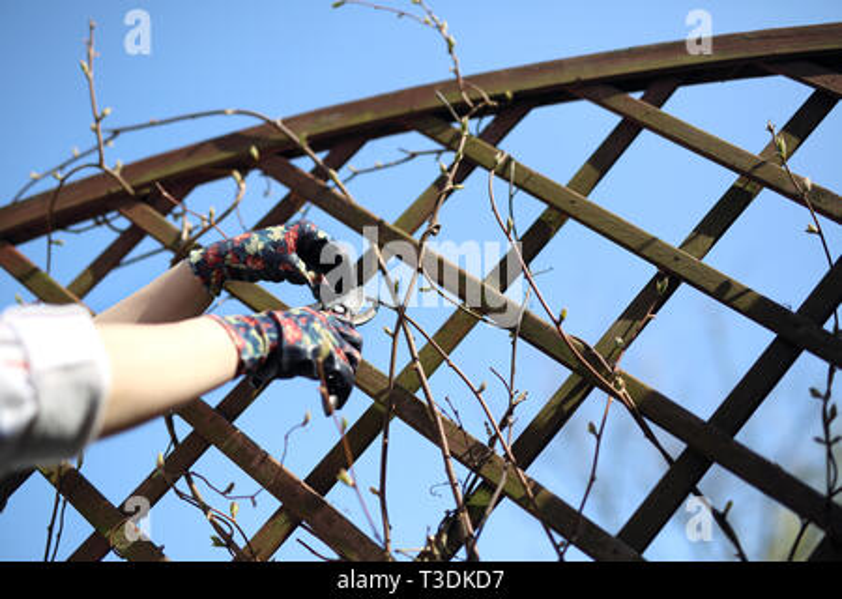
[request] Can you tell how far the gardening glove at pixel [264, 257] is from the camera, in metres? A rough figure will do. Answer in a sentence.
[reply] The distance between the lens and the gardening glove at pixel [264, 257] is 1.34 metres.
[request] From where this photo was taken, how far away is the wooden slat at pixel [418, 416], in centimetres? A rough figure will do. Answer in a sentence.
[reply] The distance between the lens and the wooden slat at pixel [418, 416] is 154 centimetres.
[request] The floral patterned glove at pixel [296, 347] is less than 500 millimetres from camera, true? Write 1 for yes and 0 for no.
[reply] 0
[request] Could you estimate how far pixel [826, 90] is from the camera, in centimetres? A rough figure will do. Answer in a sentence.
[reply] The z-distance from the camera to pixel [826, 90] is 159 centimetres.
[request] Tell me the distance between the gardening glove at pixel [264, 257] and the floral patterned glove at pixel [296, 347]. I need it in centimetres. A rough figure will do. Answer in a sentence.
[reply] The real-world distance between the gardening glove at pixel [264, 257] and the floral patterned glove at pixel [296, 347] is approximately 20 centimetres.
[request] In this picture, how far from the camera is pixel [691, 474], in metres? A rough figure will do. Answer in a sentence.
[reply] Pixel [691, 474] appears at a camera distance of 1.44 metres.
